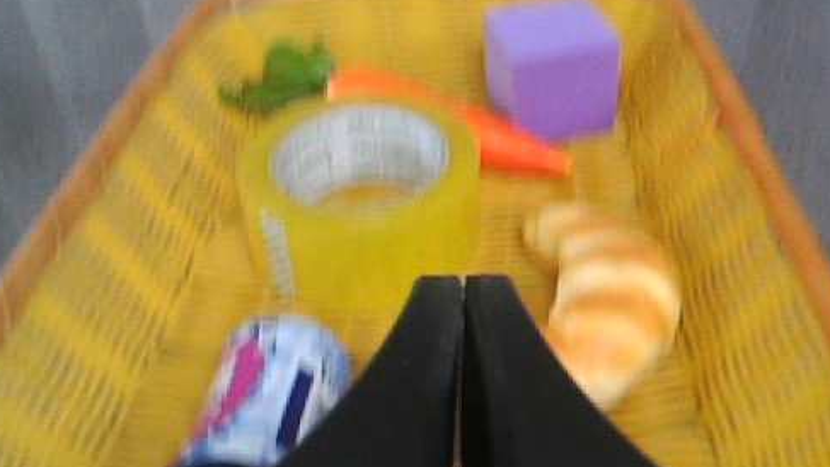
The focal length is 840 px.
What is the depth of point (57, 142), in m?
0.492
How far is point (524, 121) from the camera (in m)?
0.453
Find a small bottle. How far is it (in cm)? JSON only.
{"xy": [283, 372], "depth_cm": 28.2}
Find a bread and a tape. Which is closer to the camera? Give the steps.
Bread: at (612, 322), depth ≈ 31.2 cm
Tape: at (358, 190), depth ≈ 43.4 cm
Compare the depths: 31.2 < 43.4
Closer: bread
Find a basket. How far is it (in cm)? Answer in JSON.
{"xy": [63, 399], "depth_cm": 29.3}
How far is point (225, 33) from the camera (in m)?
0.485
